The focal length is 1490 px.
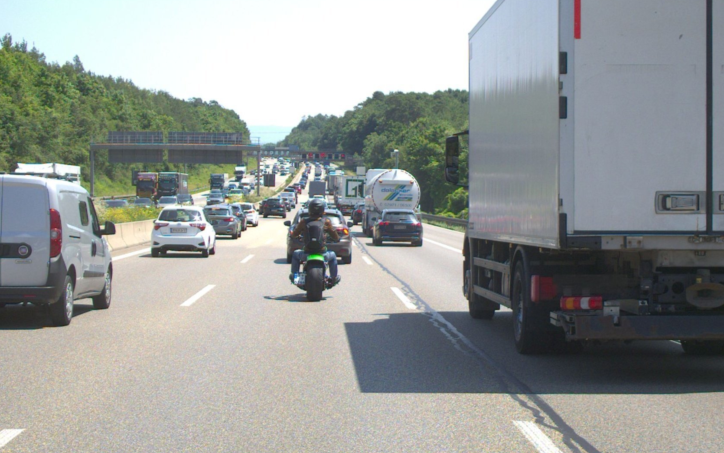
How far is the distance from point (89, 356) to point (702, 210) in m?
6.27

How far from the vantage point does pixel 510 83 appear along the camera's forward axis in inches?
669

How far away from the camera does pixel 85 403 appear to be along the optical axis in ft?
37.0

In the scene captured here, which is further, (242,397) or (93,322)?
(93,322)

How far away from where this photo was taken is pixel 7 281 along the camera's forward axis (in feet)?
57.3

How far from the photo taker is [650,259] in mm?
13639

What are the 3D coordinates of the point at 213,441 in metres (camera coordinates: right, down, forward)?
(-0.97, 1.39, 9.68)

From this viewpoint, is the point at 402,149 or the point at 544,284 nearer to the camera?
the point at 544,284

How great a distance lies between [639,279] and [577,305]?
2.07 ft

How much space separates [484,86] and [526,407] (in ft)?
28.2

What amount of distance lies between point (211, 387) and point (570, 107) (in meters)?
3.90

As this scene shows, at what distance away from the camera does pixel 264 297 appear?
2439 centimetres

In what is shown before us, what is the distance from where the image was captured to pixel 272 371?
13.8m

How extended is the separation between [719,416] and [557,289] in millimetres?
3271

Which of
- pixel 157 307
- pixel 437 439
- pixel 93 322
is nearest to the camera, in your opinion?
pixel 437 439

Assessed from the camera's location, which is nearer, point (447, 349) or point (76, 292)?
point (447, 349)

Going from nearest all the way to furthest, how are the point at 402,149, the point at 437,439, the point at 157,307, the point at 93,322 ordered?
the point at 437,439, the point at 93,322, the point at 157,307, the point at 402,149

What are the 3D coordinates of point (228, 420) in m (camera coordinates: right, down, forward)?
(-0.95, 1.36, 10.51)

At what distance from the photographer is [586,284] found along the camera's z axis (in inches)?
560

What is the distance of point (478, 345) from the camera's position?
16.9m

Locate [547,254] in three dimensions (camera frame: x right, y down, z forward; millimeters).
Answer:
(1841, 271, 14778)

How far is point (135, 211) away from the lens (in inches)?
2209

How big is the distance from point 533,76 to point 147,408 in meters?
6.06
